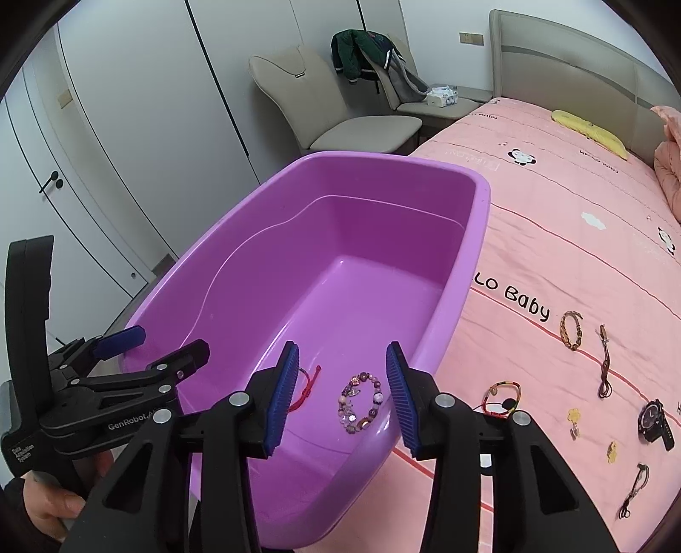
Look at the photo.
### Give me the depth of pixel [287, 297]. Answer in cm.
38.1

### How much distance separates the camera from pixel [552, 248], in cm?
37.0

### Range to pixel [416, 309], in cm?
35.9

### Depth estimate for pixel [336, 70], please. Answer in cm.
104.2

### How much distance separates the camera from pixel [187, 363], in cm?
13.6

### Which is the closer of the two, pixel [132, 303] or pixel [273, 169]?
pixel [273, 169]

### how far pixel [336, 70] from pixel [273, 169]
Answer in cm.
68.1

